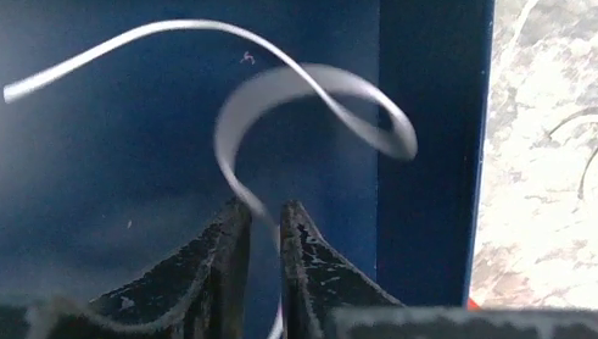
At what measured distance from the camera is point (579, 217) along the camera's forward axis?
0.840ft

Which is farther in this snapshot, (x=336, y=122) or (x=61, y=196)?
(x=336, y=122)

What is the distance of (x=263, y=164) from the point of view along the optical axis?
18.2 cm

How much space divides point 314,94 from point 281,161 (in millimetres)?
26

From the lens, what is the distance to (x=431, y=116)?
0.156m

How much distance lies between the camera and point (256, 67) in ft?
0.548

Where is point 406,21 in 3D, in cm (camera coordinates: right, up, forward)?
(3.2, 4.5, 15.8)

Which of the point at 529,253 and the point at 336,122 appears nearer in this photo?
the point at 336,122

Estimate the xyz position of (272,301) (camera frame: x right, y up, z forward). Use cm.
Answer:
(-1.0, -5.1, 20.5)

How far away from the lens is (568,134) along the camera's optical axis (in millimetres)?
231

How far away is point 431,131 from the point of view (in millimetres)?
158

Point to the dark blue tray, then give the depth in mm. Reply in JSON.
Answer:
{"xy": [484, 32], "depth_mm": 124}

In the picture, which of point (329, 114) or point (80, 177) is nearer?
point (80, 177)

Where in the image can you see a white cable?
(307, 74)

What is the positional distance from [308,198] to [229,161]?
0.113ft

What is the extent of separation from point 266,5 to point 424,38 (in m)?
0.049

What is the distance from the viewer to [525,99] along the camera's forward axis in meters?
0.215

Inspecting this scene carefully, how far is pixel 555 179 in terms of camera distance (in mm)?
240

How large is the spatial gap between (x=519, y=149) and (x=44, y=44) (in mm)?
185
